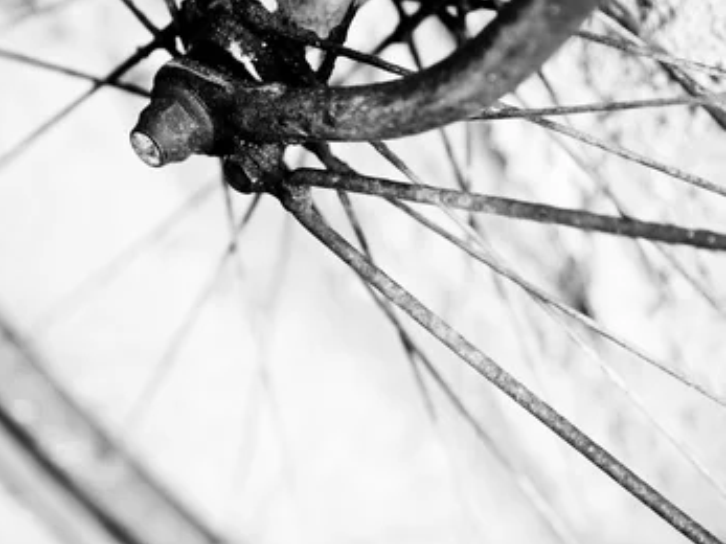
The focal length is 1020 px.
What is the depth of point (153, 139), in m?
0.202
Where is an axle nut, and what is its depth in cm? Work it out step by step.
Location: (172, 128)
Edges: (134, 149), (208, 111)
Size in pixels = √((208 - 134)² + (149 - 111)²) = 83 px
Actual size ≈ 1.6 cm
Distance from the camera = focal length × actual size / size in pixels = 1020 × 1.6 / 83 = 19.7 cm
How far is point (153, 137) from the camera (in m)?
0.201
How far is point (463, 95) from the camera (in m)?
0.168
